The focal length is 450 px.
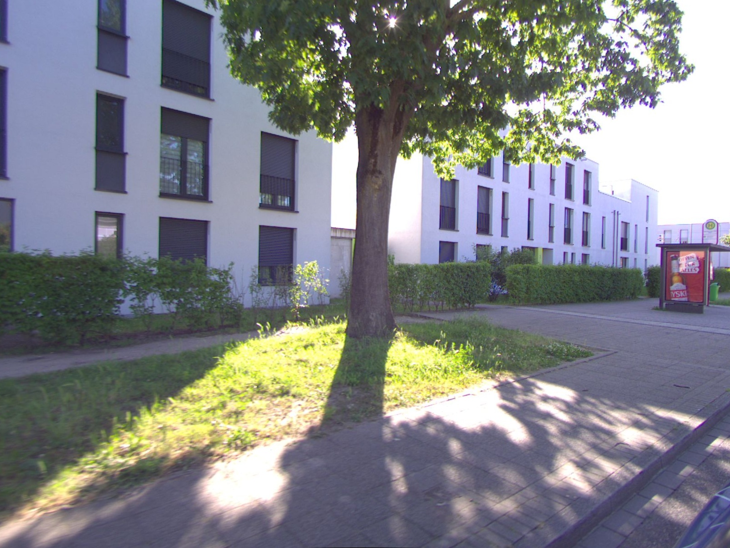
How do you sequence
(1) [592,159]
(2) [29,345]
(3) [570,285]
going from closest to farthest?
(2) [29,345], (3) [570,285], (1) [592,159]

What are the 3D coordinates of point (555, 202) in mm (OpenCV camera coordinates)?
(11957, -4296, 28373)

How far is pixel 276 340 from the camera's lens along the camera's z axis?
23.2ft

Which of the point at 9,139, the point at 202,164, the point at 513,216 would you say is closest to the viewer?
the point at 9,139

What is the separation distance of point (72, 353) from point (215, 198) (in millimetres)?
7473

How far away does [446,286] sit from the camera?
13162 millimetres

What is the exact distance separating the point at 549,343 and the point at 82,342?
24.9ft

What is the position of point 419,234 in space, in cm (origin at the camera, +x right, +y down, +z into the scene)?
(235, -163, 1956)

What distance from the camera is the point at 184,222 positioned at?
41.8ft

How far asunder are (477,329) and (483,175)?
51.9ft

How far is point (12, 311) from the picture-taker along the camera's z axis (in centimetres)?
658

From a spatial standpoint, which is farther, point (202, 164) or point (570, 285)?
point (570, 285)

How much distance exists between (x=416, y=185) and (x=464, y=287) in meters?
7.28

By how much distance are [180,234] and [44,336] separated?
18.5 ft

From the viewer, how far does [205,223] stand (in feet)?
43.1

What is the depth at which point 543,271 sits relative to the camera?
16274 mm

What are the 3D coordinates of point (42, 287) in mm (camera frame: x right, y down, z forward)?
(-4686, 194, 6589)

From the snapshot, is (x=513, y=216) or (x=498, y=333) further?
(x=513, y=216)

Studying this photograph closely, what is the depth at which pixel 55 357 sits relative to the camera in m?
6.02

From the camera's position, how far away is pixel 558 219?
2844cm

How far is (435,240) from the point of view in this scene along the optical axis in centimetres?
2007

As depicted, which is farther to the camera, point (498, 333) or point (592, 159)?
point (592, 159)

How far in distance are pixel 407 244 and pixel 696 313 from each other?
418 inches
